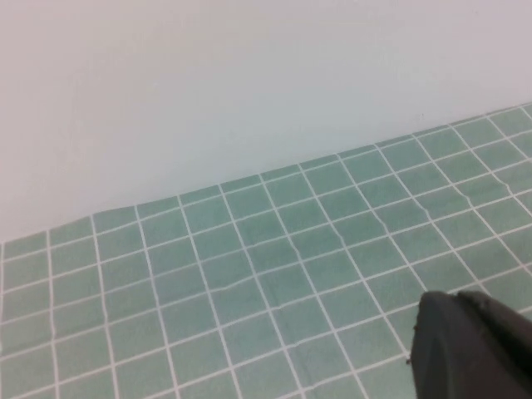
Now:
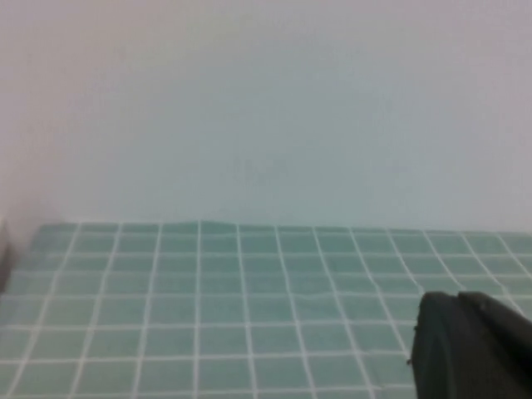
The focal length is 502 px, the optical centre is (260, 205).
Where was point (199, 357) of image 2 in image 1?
out of view
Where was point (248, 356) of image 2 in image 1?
out of view
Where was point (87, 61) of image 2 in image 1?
out of view
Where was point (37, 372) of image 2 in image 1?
out of view
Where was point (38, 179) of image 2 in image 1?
out of view
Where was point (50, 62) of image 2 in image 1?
out of view
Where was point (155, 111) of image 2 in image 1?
out of view
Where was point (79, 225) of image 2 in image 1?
out of view
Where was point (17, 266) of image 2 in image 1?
out of view
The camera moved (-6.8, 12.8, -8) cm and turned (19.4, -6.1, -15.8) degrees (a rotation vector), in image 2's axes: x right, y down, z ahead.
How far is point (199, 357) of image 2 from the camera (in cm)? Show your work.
In image 1: out of view, so can't triangulate
Depth by eye ≈ 41.4 cm
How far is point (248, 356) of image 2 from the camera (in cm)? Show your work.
In image 1: out of view, so can't triangulate
Depth by eye ≈ 41.5 cm
